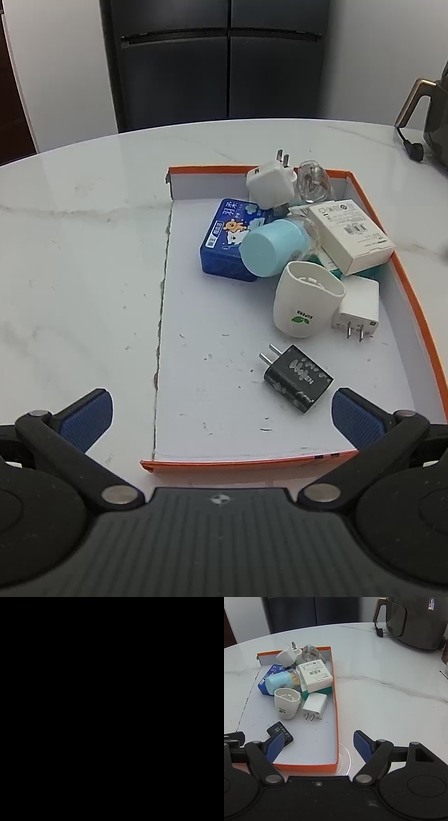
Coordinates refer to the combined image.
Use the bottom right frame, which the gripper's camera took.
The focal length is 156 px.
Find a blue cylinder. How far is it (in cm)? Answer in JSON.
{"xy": [278, 682], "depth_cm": 31.4}
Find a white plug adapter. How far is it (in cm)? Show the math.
Position in the image: (315, 706)
Edges: (310, 716), (319, 693)
Span in the image = sqrt((319 - 310)^2 + (716 - 693)^2) = 25 px
Real span: about 5.3 cm
Distance = focal length * real span / span in the image = 156 * 5.3 / 25 = 33.1 cm
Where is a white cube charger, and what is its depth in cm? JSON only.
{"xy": [287, 657], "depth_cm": 36.9}
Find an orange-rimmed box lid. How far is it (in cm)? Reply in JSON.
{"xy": [335, 709], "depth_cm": 29.1}
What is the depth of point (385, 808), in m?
0.039
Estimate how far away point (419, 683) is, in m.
0.369
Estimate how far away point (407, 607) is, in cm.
39.0
